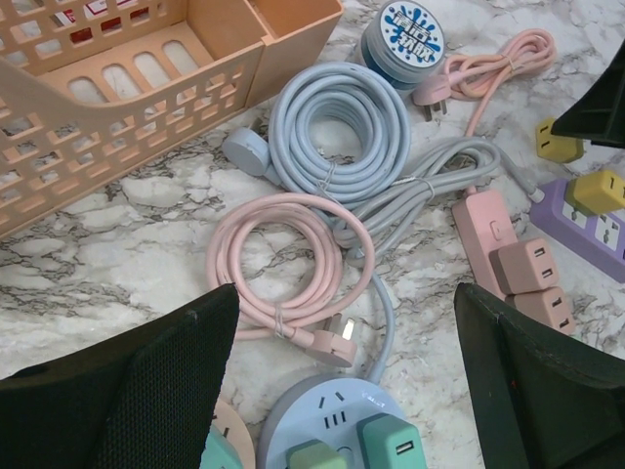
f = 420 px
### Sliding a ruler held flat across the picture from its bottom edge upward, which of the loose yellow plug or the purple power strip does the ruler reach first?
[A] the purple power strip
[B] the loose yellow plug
A

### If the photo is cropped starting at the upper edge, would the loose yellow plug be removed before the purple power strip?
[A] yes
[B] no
A

